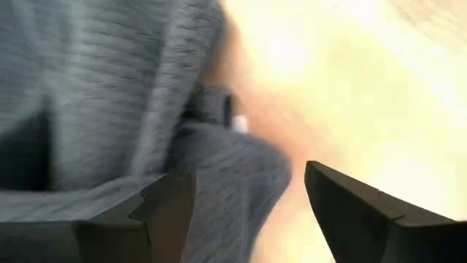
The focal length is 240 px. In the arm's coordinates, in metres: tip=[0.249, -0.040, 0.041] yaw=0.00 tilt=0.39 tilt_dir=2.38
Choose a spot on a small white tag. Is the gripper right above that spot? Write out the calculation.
Small white tag: pixel (239, 124)
Spot straight below the gripper: (267, 156)
Gap right in the picture ≈ -0.019 m
Gap up in the picture ≈ 0.019 m
Picture right, in the arm's axes = (cos(yaw), sin(yaw)) = (cos(0.00), sin(0.00)) = (1.000, 0.000)
Picture up, in the arm's axes = (-sin(yaw), cos(yaw)) = (0.000, 1.000)
Move = gap right · picture right + gap up · picture up = -0.019 · (1.000, 0.000) + 0.019 · (0.000, 1.000) = (-0.019, 0.019) m
Target = tip + move = (0.249, -0.040) + (-0.019, 0.019) = (0.230, -0.021) m
Length of the move = √((-0.019)² + 0.019²) = 0.027 m
Lined up (within 0.02 m)? 0.027 ≥ 0.02, so no
